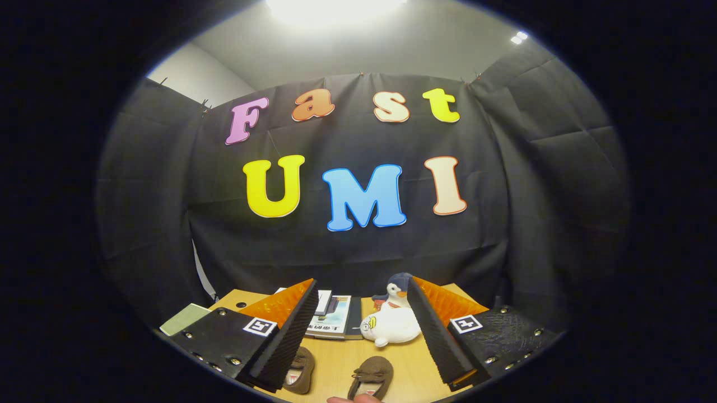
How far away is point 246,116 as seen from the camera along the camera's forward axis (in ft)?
2.677

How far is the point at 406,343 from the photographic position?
398 mm

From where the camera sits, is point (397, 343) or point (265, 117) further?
point (265, 117)

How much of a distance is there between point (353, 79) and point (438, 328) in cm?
121.3

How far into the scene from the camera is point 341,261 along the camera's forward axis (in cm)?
78.6

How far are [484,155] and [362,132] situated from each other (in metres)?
0.648

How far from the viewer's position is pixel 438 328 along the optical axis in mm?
67

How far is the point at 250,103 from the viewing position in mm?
820

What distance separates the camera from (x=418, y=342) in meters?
0.397

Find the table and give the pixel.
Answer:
(341, 364)

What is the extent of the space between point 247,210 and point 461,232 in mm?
1056

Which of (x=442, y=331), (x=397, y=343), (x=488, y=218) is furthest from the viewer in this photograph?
(x=488, y=218)

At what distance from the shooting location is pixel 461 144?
0.795 m

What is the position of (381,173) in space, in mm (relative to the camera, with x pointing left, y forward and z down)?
(-72, 801, -182)

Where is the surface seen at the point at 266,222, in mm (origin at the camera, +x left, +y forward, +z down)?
(470, 793, 75)

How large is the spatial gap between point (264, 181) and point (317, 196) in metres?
0.302

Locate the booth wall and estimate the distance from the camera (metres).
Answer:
(358, 246), 0.788 metres

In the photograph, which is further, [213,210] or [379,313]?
[213,210]

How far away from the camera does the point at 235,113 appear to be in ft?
2.674
